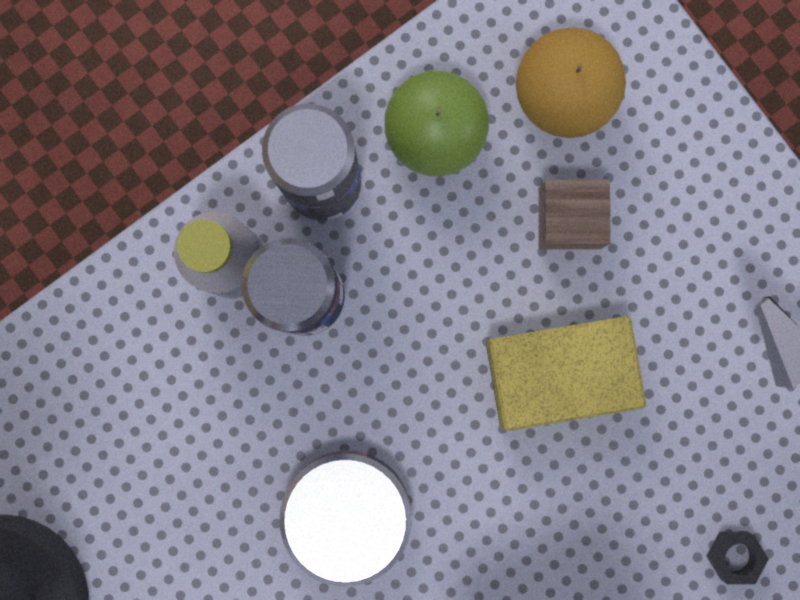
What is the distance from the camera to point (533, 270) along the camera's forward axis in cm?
82.1

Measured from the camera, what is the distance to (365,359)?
0.818 m

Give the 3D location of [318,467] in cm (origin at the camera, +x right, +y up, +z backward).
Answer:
(-5.2, -10.7, -77.9)

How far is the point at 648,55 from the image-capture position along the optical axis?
2.715 ft

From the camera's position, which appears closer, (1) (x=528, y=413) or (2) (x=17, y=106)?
(1) (x=528, y=413)

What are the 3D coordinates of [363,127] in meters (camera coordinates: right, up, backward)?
(-0.025, 0.117, -0.825)

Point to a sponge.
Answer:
(566, 373)

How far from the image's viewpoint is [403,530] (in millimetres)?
777

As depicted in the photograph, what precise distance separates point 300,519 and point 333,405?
3.22 inches

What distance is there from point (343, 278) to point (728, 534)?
1.001 ft

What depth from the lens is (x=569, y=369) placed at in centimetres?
77.9

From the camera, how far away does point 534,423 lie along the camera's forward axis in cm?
77.7

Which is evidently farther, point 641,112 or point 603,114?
point 641,112

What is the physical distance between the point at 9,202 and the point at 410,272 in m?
0.928

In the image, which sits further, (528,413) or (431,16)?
(431,16)

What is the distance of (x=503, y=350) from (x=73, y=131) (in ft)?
3.216

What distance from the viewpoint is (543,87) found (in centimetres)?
76.6

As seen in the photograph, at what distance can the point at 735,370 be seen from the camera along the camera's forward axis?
0.817 metres
